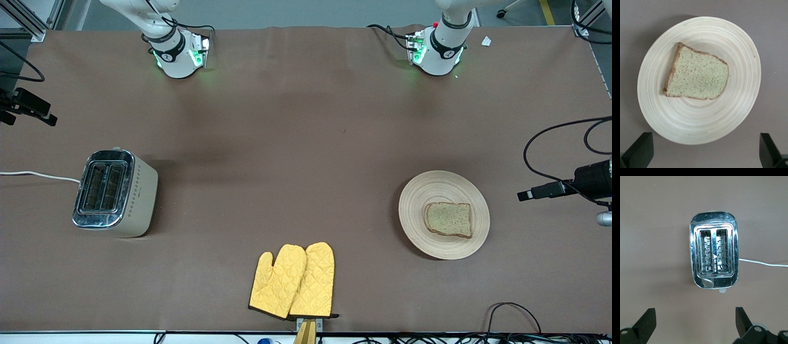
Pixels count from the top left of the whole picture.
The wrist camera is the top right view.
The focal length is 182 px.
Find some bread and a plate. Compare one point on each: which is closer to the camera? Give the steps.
Bread: at (697, 73), depth ≈ 40.9 cm
Plate: at (707, 119), depth ≈ 46.5 cm
Comparison: 40.9 < 46.5
Answer: bread
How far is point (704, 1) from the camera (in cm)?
41.2
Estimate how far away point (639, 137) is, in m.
0.138
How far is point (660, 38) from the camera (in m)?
0.344
